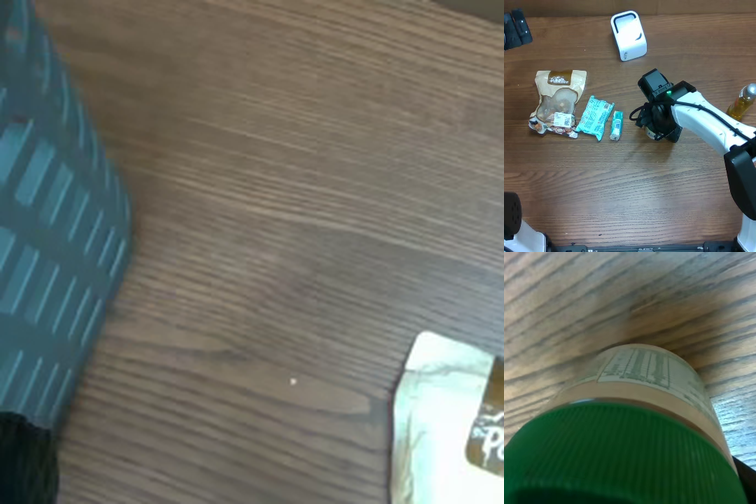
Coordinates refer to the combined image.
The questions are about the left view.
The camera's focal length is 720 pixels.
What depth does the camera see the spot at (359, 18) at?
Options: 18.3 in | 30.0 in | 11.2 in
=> 18.3 in
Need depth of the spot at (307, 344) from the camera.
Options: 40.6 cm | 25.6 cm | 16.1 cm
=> 40.6 cm
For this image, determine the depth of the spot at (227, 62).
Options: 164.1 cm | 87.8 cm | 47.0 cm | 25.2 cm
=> 47.0 cm
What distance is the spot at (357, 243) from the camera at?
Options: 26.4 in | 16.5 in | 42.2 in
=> 16.5 in
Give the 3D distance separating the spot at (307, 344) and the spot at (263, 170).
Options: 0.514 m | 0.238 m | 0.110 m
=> 0.110 m
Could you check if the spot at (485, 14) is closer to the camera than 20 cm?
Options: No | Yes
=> No
